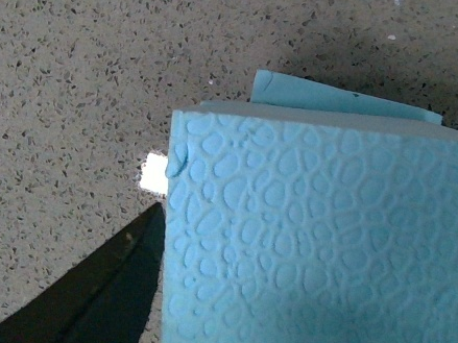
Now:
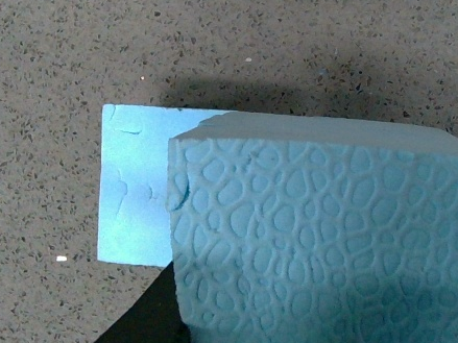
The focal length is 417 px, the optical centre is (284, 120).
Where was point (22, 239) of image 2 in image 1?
[89, 194]
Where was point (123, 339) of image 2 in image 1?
on the gripper
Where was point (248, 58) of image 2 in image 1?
[392, 36]
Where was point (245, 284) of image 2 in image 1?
moved
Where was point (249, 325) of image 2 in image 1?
moved
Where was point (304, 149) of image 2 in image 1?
moved
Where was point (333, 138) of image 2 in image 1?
moved
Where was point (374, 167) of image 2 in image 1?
moved
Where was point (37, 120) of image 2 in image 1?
[126, 61]
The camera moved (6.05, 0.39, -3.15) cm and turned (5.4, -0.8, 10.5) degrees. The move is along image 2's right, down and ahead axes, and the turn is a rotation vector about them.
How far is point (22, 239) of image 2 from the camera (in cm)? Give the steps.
In image 1: (89, 194)
Lens distortion: small
Without the rotation = (89, 194) rotated by (-5.4, 0.8, -10.5) degrees = (112, 269)
Shift in x = 112 − 22 = 90 px
Pixels from centre = 112 − 284 = -172 px
Depth = (focal length × move right − pixels from centre × move ahead) ÷ shift = (417 × 6.05 − (-172) × (-3.15)) ÷ 90 = (2522.85 − 541.8) ÷ 90 = 1981.05 ÷ 90 = 22.0 cm
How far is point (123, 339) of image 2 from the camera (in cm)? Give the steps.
In image 1: it moves with the camera, so can't triangulate
Depth by eye ≈ 6.0 cm
